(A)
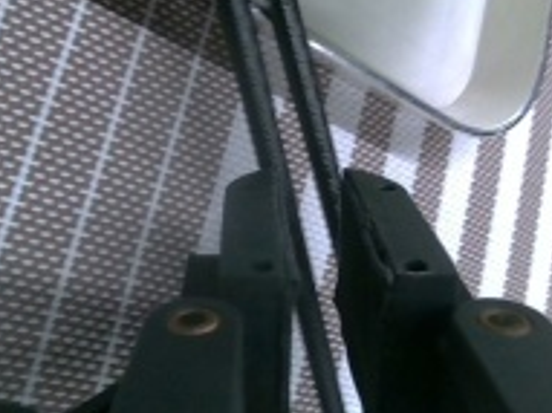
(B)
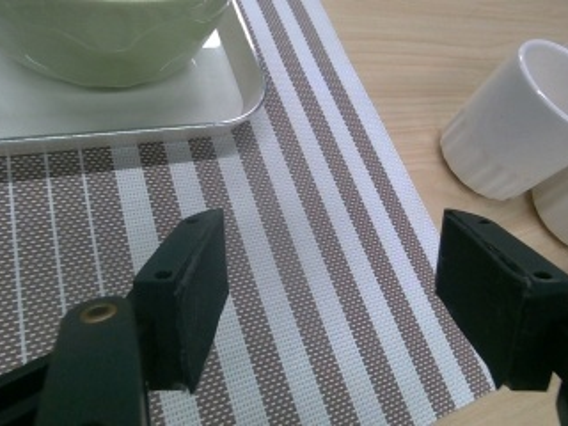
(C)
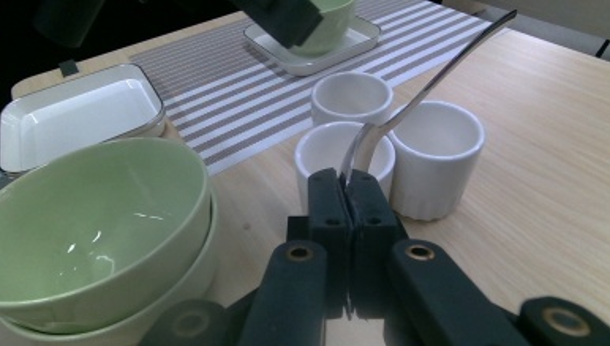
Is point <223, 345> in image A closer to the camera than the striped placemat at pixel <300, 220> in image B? yes
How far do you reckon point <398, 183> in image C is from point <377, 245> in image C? 166 millimetres
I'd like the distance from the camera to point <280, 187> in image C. 292 millimetres
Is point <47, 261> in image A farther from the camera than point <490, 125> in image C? no
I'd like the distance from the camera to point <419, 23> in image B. 298 millimetres
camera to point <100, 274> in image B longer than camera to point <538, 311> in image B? yes
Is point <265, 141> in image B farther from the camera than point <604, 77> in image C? no
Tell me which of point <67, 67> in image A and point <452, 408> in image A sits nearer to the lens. point <452, 408> in image A
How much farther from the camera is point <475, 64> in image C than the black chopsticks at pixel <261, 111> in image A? 313 millimetres
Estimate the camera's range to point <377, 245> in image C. 78 millimetres
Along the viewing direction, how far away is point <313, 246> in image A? 139 millimetres
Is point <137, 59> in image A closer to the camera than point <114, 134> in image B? yes
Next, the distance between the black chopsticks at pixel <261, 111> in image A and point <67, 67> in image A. 42 millimetres
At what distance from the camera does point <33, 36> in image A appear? 109 millimetres
